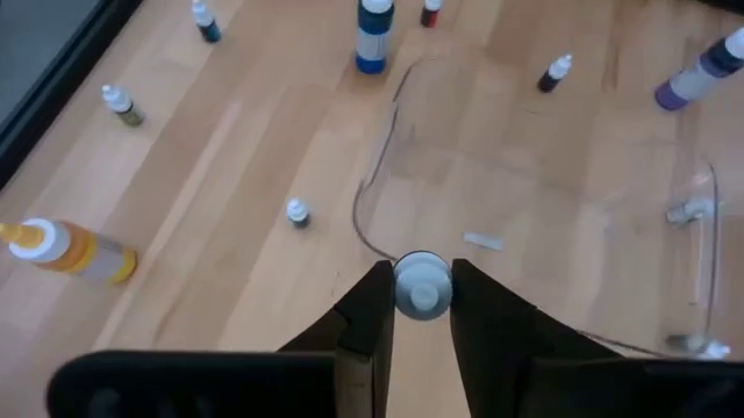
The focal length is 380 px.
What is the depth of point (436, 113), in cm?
43.6
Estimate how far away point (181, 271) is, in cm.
33.8
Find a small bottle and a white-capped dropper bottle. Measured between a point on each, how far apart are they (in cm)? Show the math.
Small bottle: pixel (55, 244), depth ≈ 24.3 cm
White-capped dropper bottle: pixel (120, 103), depth ≈ 35.5 cm
Gap in the image plane ≈ 12.9 cm
Depth gap = 35.5 - 24.3 = 11.2 cm
Straight-line distance = √(gap in the image plane² + depth gap²) = √(12.9² + 11.2²) = 17.1 cm
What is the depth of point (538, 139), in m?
0.443
